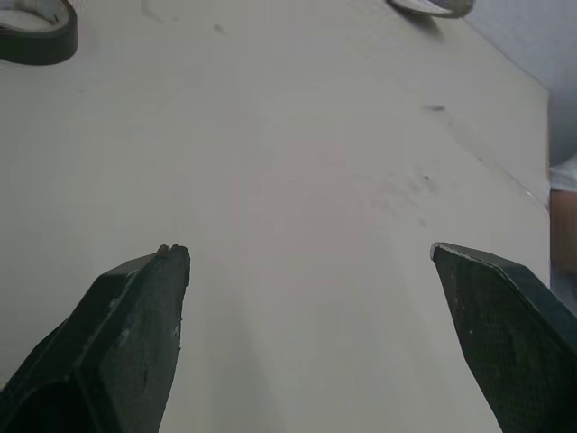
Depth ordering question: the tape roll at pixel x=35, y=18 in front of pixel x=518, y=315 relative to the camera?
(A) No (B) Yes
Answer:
A
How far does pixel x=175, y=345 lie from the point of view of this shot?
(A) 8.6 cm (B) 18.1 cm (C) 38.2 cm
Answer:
A
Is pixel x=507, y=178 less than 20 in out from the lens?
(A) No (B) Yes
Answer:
B
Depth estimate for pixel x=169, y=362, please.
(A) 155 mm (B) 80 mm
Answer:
B
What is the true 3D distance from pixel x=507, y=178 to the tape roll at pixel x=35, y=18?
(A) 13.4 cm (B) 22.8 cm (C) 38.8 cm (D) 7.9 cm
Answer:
C
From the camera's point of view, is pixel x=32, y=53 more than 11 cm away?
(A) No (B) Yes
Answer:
B
